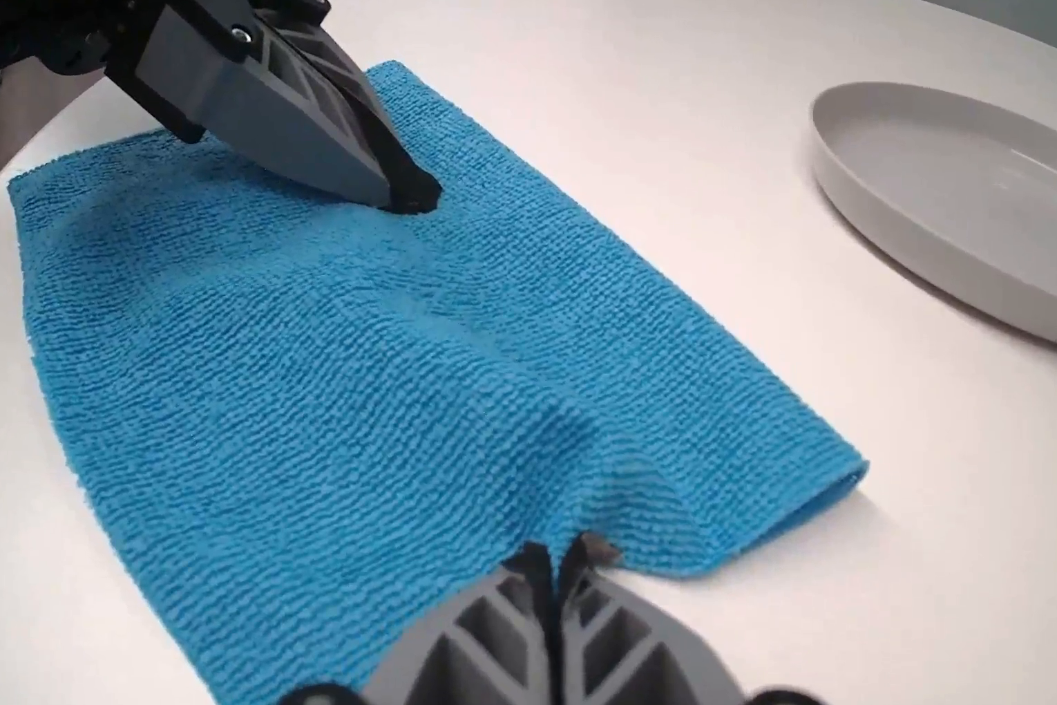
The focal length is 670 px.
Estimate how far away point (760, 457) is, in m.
0.136
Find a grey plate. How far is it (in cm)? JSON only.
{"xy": [1015, 218], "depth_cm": 25.8}
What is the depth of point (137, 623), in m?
0.108
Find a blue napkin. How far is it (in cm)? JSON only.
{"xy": [321, 408], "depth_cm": 13.8}
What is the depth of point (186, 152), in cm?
20.7
